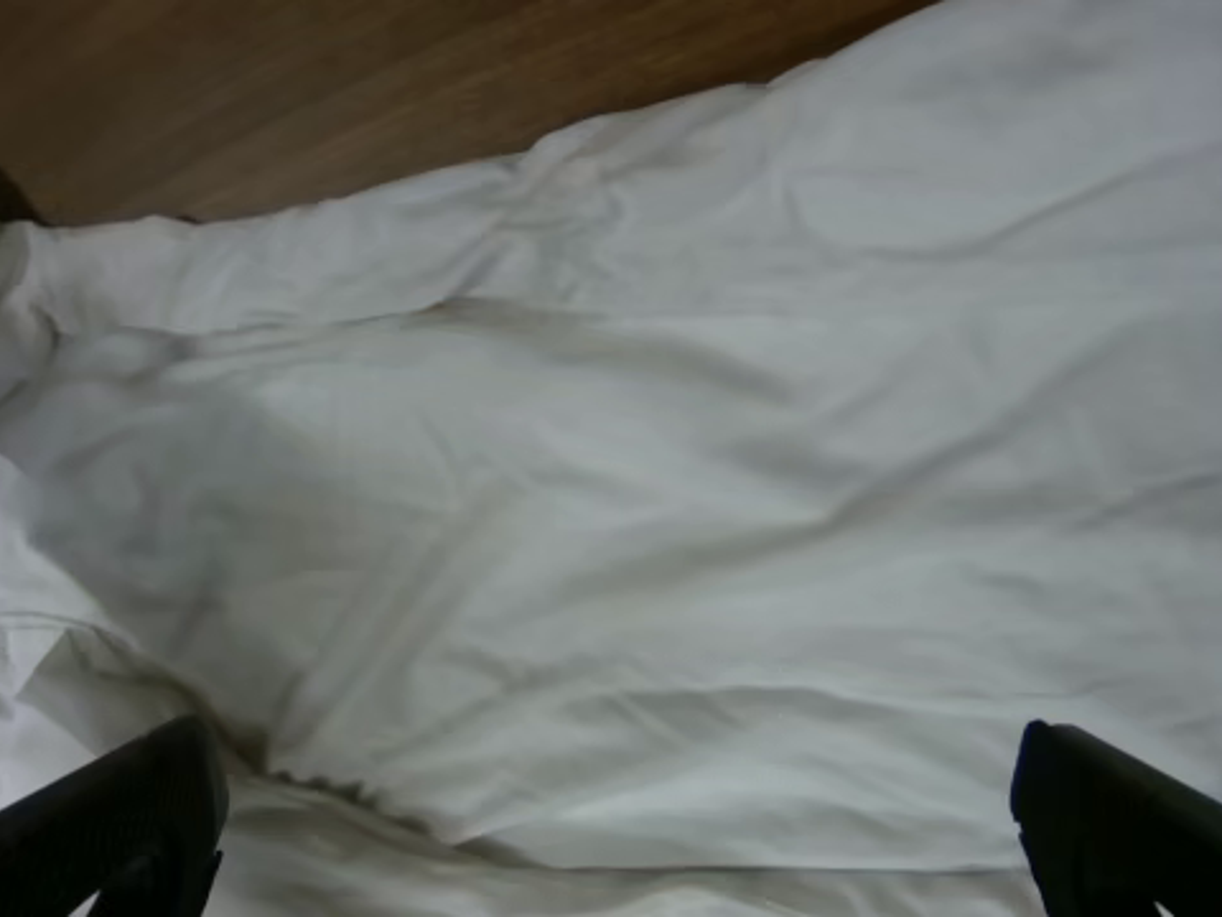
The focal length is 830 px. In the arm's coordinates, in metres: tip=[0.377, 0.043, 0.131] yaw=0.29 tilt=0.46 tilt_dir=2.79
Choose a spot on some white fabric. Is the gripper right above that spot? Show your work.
White fabric: at (777, 436)
Where the gripper would land: (829, 508)
Error right in the picture ≈ -0.014 m
Error up in the picture ≈ 0.019 m
Picture right, in the arm's axes = (cos(yaw), sin(yaw)) = (cos(0.29), sin(0.29)) = (0.958, 0.286)
Picture up, in the arm's axes = (-sin(yaw), cos(yaw)) = (-0.286, 0.958)
Move = error right · picture right + error up · picture up = -0.014 · (0.958, 0.286) + 0.019 · (-0.286, 0.958) = (-0.019, 0.014) m
New position = tip + move = (0.377, 0.043) + (-0.019, 0.014) = (0.358, 0.057) m
Distance to move = √((-0.019)² + 0.014²) = 0.024 m
Lined up (within 0.02 m)? 0.024 ≥ 0.02, so no
